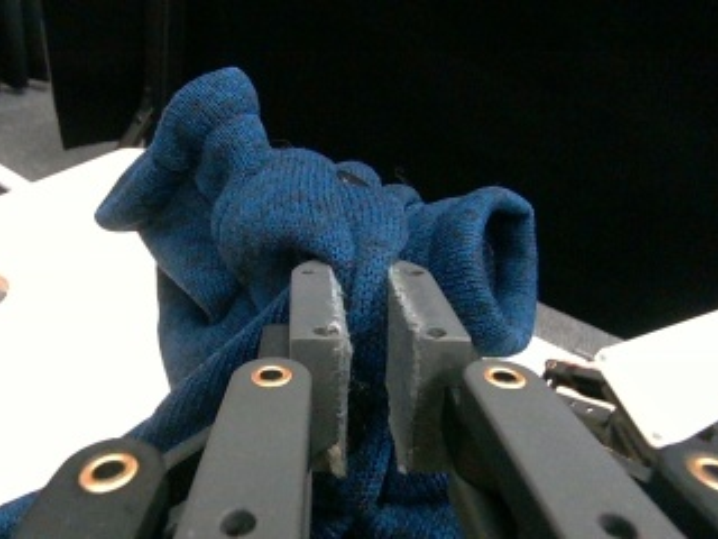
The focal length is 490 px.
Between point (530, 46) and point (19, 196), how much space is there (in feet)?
3.410

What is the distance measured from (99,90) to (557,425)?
5.208 feet

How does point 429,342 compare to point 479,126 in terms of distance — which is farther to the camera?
point 479,126

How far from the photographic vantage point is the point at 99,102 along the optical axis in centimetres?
135.9

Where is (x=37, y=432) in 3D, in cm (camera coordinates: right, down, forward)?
(-17.7, 9.0, 24.9)

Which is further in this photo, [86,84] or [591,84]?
[86,84]

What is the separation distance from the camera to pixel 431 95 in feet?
3.949

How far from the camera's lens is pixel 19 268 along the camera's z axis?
1.095 feet

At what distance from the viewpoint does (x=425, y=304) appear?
0.090 meters

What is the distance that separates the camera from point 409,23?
3.775 ft

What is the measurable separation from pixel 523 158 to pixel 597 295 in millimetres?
396

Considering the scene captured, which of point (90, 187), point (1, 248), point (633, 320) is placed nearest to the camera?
point (1, 248)

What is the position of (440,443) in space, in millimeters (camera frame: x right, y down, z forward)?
(14, 30, 84)

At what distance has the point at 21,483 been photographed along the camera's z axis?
0.749 feet

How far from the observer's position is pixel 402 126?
126.8 centimetres

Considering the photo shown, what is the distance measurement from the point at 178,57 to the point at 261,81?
25.5 centimetres

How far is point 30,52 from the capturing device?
1827 millimetres

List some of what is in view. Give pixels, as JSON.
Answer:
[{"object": "blue knit garment", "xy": [310, 236]}]
